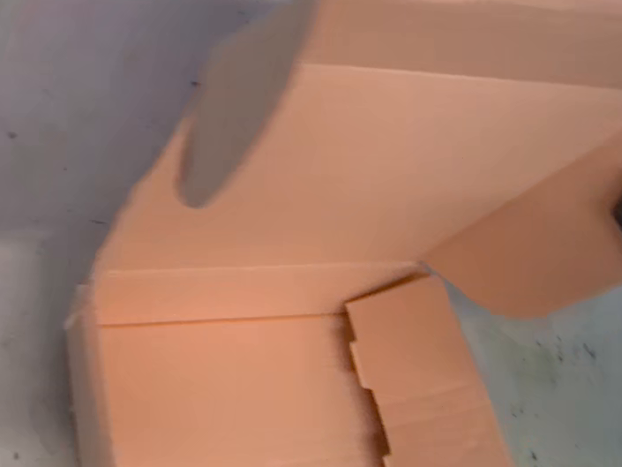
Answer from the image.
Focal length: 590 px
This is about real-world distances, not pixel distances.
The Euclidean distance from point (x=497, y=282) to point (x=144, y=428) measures 14.6 cm.
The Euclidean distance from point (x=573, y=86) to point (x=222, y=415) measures 16.0 cm.
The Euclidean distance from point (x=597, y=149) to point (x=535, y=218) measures 2.9 cm.
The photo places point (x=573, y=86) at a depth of 18.4 cm.
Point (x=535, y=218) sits 24.4 cm from the camera.
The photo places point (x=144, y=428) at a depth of 23.1 cm.
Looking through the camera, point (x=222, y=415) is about 25.3 cm away.
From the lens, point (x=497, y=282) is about 26.4 cm away.
